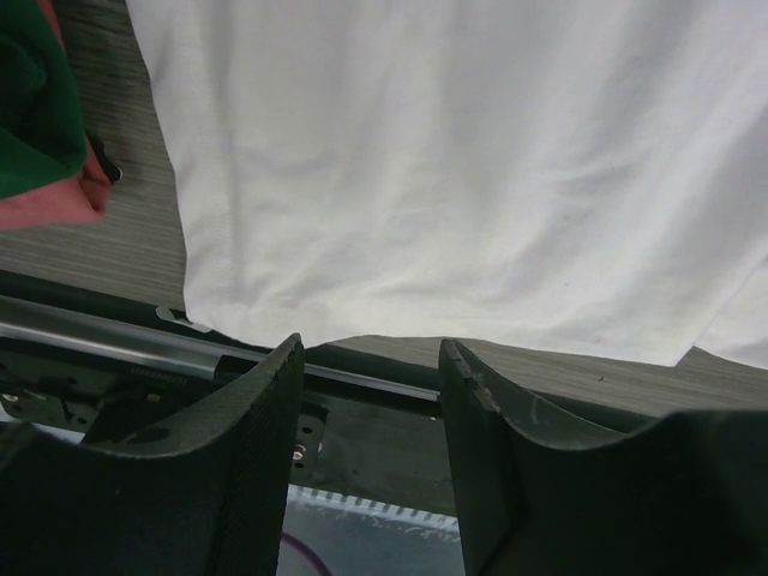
gripper advance to level with the green cloth at 43,150: 41 mm
L/R of the green cloth at 43,150 w.r.t. gripper: left
left/right shift for the white cloth at 519,173: 57 mm right
